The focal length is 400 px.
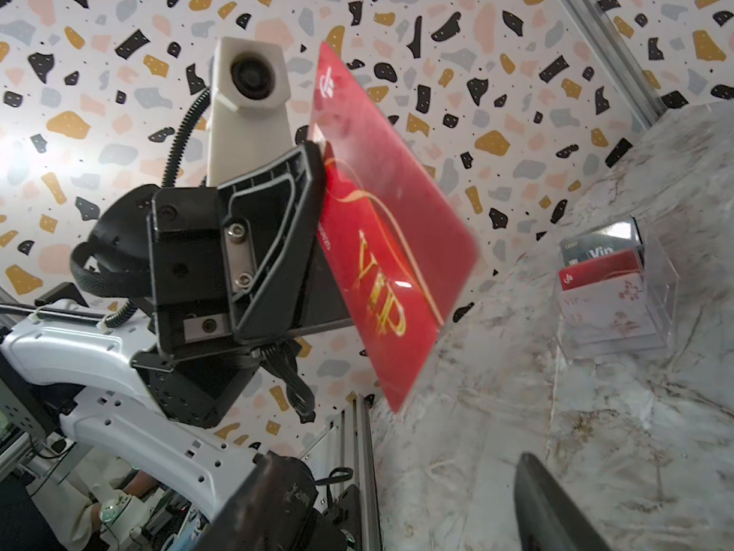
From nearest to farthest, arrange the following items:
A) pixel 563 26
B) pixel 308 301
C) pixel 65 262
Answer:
1. pixel 308 301
2. pixel 563 26
3. pixel 65 262

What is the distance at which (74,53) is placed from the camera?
0.657 m

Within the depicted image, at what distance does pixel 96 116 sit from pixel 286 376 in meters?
0.656

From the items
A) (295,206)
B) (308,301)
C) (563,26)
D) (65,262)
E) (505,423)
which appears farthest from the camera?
(65,262)

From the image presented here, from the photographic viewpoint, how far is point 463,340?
2.074 ft

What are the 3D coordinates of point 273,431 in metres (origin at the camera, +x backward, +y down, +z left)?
(-0.797, 0.270, 0.171)

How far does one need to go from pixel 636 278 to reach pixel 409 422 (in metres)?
0.357

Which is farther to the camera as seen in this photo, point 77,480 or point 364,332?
point 77,480

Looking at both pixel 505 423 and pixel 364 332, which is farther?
pixel 505 423

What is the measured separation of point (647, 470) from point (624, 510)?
0.033m

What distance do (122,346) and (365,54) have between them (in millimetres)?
550

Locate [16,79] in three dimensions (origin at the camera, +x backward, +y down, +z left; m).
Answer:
(-0.660, -0.292, 0.549)

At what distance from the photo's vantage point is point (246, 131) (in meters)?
0.207

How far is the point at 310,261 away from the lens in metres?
0.148

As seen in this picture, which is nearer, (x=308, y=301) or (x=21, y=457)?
(x=308, y=301)

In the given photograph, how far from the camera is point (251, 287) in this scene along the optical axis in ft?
0.529

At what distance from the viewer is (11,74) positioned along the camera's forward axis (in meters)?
0.658

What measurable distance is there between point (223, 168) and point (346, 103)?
118 millimetres

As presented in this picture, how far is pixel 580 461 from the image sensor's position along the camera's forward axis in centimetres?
34.4

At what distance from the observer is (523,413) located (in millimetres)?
431

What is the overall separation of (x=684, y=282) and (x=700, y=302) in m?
0.034

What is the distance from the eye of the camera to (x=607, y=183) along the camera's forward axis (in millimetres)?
615

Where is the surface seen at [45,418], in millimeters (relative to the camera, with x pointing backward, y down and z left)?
(-425, 127, 307)
